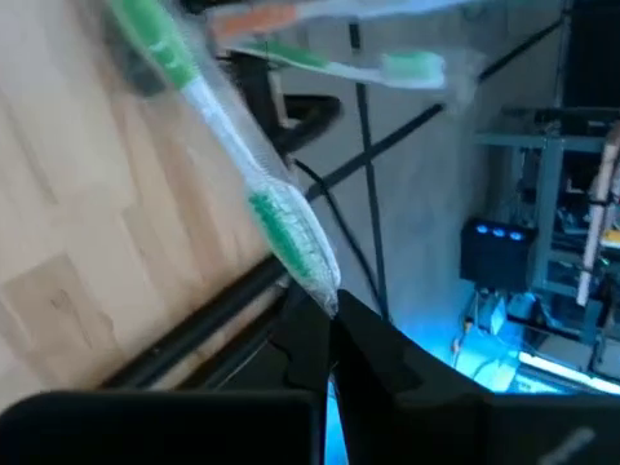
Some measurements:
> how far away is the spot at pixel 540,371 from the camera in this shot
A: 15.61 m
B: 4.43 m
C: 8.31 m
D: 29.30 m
B: 4.43 m
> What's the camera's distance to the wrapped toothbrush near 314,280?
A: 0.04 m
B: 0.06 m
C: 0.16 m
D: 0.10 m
D: 0.10 m
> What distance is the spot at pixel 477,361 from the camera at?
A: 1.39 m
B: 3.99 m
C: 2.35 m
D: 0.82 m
B: 3.99 m
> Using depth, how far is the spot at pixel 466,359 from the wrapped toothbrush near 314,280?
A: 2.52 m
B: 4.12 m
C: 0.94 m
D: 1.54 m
B: 4.12 m
